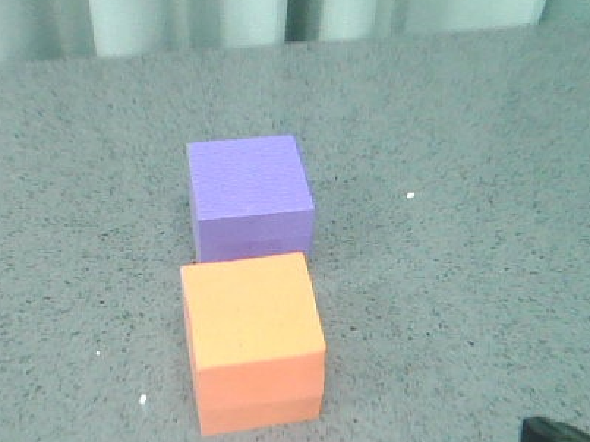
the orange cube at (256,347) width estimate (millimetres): 59
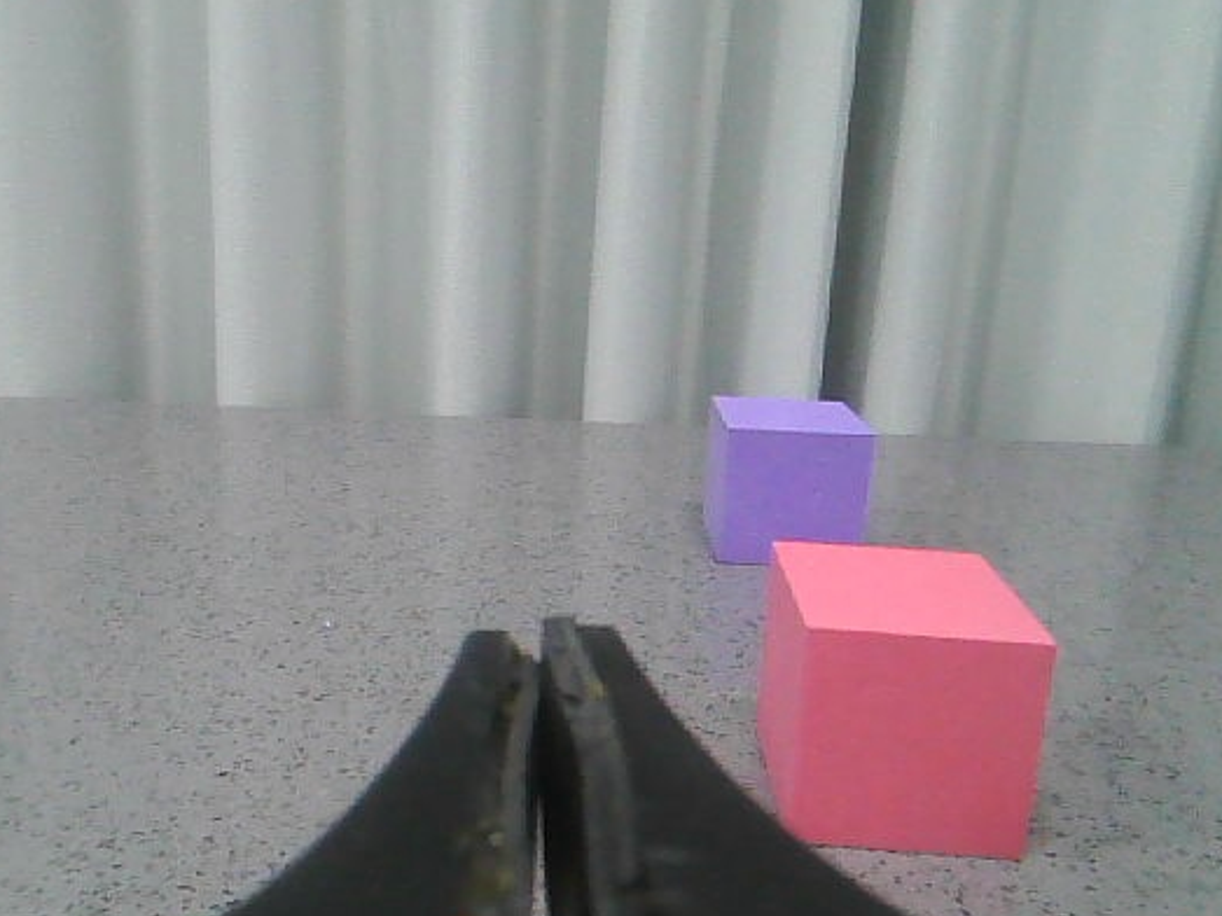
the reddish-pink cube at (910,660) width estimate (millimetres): 80
